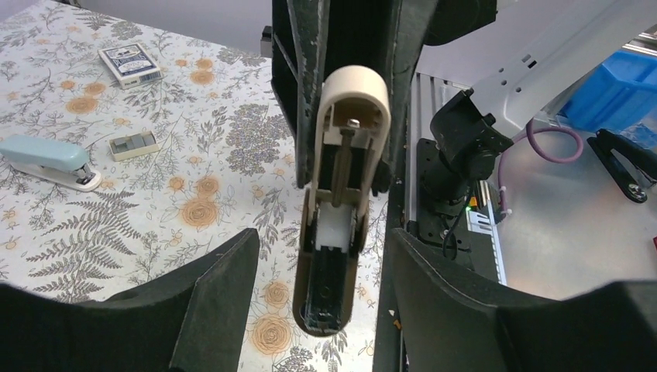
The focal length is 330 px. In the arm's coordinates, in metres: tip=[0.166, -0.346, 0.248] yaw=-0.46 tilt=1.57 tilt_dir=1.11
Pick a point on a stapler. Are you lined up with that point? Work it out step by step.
Stapler: pixel (51, 159)
Where the gripper would land if it went straight down: (325, 231)
Offset right in the picture ~ -0.282 m
Offset up in the picture ~ 0.176 m
Picture right, in the arm's axes = (cos(yaw), sin(yaw)) = (cos(-0.46), sin(-0.46)) = (0.896, -0.444)
Picture up, in the arm's axes = (-sin(yaw), cos(yaw)) = (0.444, 0.896)
Move = offset right * picture right + offset up * picture up = -0.282 * (0.896, -0.444) + 0.176 * (0.444, 0.896) = (-0.175, 0.283) m
Goal = tip + move = (0.166, -0.346) + (-0.175, 0.283) = (-0.009, -0.063) m
Length of the move = sqrt((-0.175)**2 + 0.283**2) = 0.333 m
Lined up (within 0.02 m)? 0.333 >= 0.02, so no
